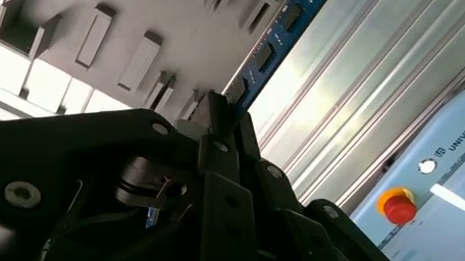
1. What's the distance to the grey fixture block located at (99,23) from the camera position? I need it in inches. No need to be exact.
14 in or so.
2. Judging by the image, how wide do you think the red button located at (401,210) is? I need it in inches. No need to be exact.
Just about 1 in.
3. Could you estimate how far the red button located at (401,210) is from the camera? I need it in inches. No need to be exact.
It's 15 in away.
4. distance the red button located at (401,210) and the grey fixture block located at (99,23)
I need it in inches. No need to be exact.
The distance is about 13 in.
